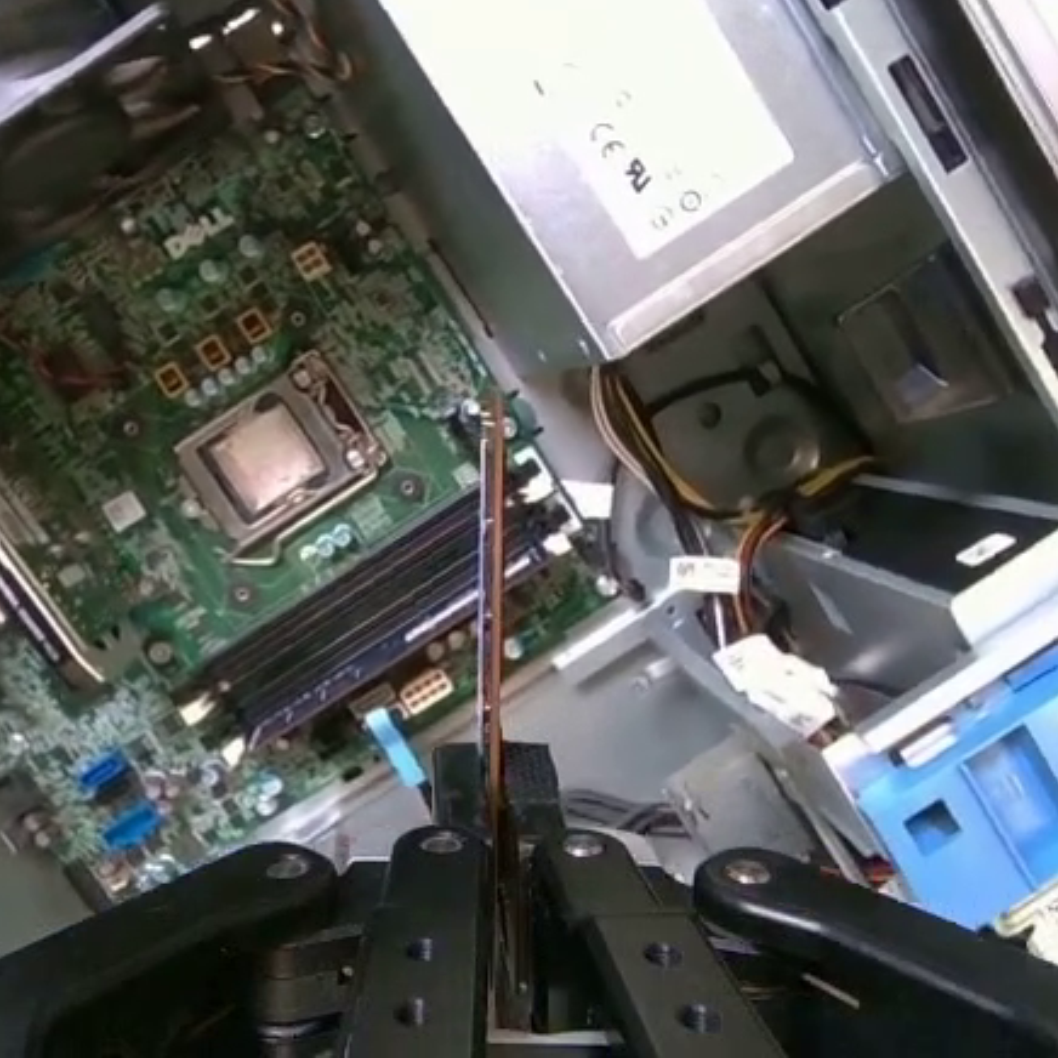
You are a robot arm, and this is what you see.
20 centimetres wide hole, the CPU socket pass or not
Yes
